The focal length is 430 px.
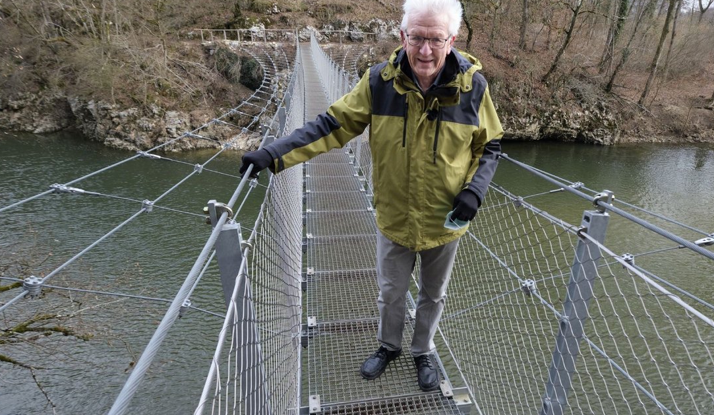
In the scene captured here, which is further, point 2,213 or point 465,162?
point 2,213

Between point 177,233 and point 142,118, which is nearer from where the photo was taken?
point 177,233

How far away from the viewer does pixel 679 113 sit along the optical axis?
14.4m

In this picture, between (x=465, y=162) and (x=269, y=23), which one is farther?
(x=269, y=23)

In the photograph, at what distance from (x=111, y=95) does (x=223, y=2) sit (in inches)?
276

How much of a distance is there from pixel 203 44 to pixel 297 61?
20.8 feet

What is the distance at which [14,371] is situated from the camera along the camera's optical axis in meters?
4.40

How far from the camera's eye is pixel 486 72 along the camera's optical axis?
44.8 feet

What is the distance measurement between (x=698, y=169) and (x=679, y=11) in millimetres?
6981

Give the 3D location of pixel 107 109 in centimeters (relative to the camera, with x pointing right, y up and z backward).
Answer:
(-716, 282, -1214)

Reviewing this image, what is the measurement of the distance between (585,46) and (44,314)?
711 inches

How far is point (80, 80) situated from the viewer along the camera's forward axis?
1228 centimetres

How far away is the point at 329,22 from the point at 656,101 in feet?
39.6

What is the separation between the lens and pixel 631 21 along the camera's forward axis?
1690 cm

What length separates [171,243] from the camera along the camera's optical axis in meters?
6.62

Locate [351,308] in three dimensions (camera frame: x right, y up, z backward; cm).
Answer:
(-3, -58, -245)

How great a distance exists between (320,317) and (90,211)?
22.8 ft

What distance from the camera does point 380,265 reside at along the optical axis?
5.71 feet

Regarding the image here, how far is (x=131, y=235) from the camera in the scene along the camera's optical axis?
6715mm

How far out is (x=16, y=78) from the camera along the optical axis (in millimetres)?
12176

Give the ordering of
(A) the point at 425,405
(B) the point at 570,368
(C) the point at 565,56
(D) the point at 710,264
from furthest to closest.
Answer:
(C) the point at 565,56 → (D) the point at 710,264 → (A) the point at 425,405 → (B) the point at 570,368

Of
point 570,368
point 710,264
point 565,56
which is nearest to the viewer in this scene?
point 570,368

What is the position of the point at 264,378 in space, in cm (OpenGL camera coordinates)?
(-30, -55, -137)
